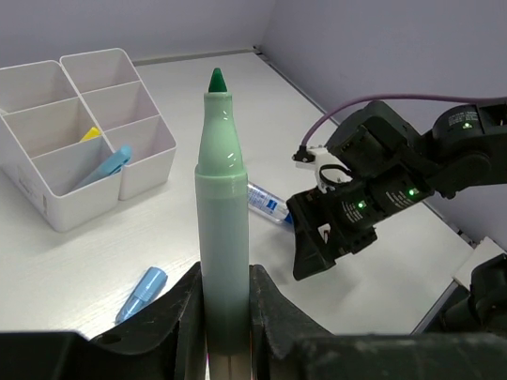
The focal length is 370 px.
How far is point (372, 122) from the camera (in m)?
0.360
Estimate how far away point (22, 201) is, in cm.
46.9
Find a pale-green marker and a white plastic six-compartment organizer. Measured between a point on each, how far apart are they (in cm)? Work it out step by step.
Pale-green marker: pixel (221, 174), depth ≈ 9.7 cm
White plastic six-compartment organizer: pixel (56, 157), depth ≈ 42.5 cm
Offset across the image ≈ 22.3 cm
Depth offset = 42.5 - 9.7 = 32.8 cm
Straight-line distance = sqrt(offset across the image^2 + depth offset^2) = sqrt(22.3^2 + 32.8^2) = 39.7 cm
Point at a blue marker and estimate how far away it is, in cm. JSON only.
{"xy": [113, 164], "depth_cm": 44.3}
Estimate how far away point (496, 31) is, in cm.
63.0
